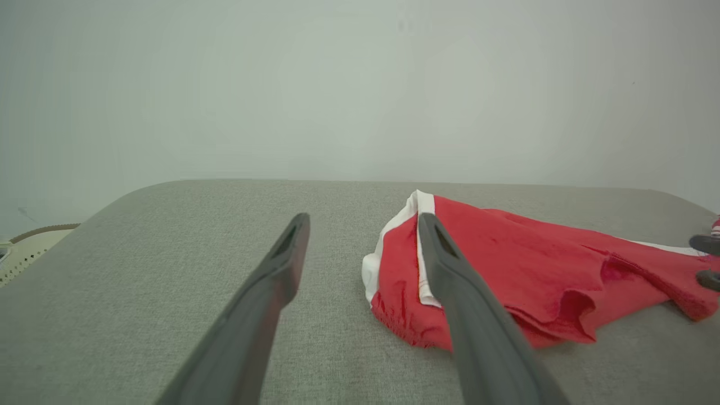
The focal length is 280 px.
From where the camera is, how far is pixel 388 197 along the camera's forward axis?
15.14 inches

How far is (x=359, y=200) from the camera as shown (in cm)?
37.0

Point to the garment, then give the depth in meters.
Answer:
(534, 275), 0.206 meters

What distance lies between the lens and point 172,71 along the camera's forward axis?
1.603 feet

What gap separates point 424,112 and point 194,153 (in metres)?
0.479

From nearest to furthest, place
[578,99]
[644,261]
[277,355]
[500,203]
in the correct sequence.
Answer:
[277,355] < [644,261] < [500,203] < [578,99]

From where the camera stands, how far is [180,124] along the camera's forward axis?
529 millimetres

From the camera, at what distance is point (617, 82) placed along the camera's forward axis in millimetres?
571

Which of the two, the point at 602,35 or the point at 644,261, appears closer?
the point at 644,261

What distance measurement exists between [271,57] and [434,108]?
1.077 feet

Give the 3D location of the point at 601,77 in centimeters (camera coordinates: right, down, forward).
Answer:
(51.7, -25.1, 56.3)

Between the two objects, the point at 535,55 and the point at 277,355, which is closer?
the point at 277,355

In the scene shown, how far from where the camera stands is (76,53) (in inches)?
18.04

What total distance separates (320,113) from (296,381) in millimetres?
469

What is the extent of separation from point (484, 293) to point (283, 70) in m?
0.533

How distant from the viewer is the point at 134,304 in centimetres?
21.1

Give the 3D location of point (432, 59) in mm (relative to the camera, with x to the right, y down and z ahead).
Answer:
(139, -258, 519)

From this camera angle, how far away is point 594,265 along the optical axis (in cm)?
21.4
